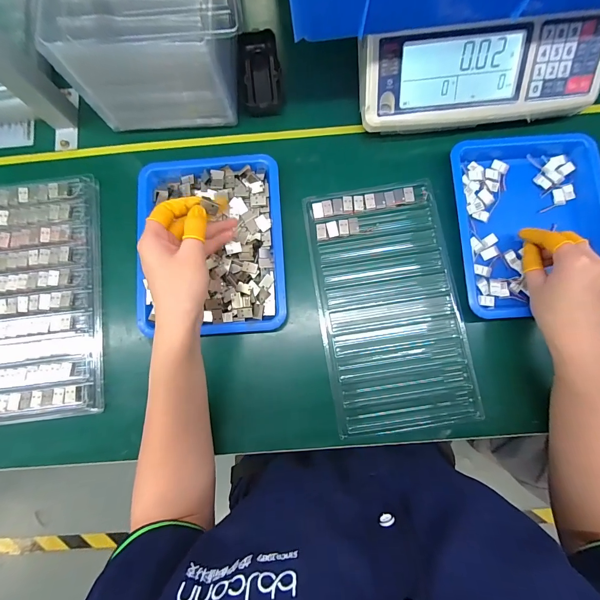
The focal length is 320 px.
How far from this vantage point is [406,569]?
0.183 meters

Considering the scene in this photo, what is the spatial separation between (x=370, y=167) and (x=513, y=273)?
0.712 feet

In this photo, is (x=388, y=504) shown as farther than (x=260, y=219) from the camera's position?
No

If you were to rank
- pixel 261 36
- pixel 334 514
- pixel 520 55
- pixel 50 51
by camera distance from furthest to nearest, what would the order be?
pixel 261 36 > pixel 520 55 > pixel 50 51 > pixel 334 514

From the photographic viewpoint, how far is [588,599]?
18.3 centimetres

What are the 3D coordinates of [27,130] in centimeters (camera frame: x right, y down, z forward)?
(-37.6, -23.4, 44.5)

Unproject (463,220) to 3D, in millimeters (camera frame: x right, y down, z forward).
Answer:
(193, -95, 382)

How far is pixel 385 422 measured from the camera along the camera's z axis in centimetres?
37.1

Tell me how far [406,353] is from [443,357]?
42 millimetres

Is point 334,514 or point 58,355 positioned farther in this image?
point 58,355

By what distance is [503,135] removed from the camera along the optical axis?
405mm

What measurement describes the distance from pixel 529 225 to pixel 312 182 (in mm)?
276

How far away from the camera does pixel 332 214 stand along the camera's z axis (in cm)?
40.3

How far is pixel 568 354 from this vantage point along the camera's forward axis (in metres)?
0.316

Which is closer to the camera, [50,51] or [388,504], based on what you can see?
[388,504]

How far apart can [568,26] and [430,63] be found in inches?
5.79

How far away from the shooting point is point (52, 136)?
17.52 inches

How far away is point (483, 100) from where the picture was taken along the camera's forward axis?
387mm

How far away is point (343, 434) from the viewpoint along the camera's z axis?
36.8cm

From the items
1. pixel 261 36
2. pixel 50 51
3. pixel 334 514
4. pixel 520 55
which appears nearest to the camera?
pixel 334 514

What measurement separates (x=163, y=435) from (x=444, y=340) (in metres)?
0.316

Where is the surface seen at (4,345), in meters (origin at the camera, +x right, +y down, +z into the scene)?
(-0.347, 0.053, 0.378)

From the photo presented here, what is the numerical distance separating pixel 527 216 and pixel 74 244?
56.6cm
